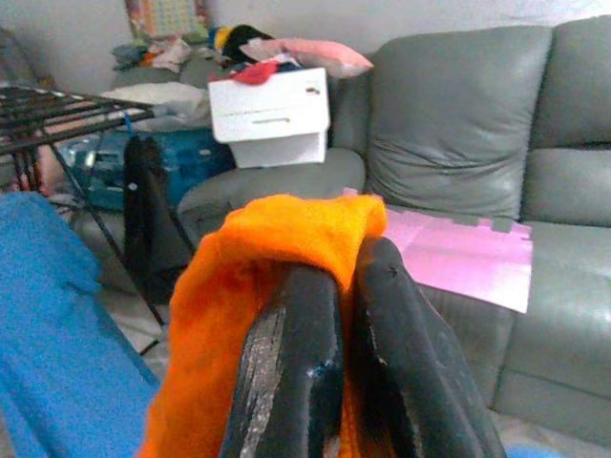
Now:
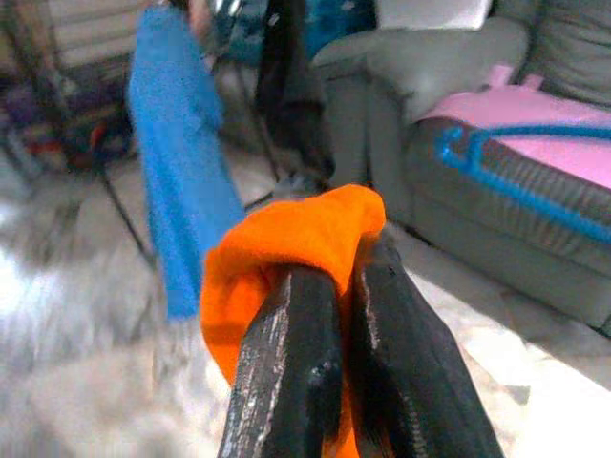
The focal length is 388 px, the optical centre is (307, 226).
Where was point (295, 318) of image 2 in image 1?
on the gripper
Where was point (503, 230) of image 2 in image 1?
hidden
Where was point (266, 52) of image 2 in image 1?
[129, 215]
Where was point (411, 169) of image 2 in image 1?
hidden
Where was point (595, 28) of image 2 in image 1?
[407, 154]
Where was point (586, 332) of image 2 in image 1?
hidden
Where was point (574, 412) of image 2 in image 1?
out of view
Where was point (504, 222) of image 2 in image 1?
hidden
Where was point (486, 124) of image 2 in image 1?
hidden
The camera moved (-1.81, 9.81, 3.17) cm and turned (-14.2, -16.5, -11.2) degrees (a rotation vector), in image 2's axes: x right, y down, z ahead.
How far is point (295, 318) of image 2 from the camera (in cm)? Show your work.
In image 1: it moves with the camera, so can't triangulate
Estimated depth ≈ 6.2 cm
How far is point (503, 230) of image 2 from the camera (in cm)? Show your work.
In image 1: hidden, so can't triangulate
Estimated depth ≈ 90.6 cm
